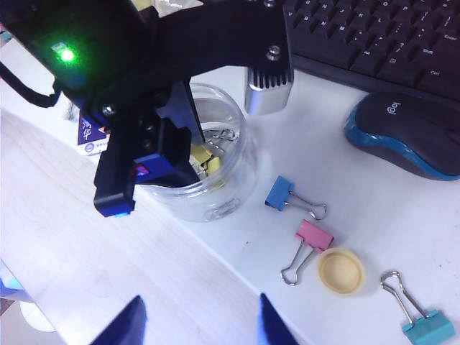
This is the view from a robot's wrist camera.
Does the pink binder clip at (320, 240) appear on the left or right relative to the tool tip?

Right

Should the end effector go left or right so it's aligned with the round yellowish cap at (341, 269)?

Right

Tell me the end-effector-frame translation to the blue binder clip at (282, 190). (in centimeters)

4.5 cm right; 7.4 cm down; 16.2 cm forward

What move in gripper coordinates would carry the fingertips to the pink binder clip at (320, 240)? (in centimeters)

7.1 cm right; 9.2 cm down; 12.2 cm forward

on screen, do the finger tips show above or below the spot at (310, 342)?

Above

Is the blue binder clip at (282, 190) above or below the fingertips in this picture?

Above

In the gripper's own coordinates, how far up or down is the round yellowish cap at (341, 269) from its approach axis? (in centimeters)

10.4 cm down

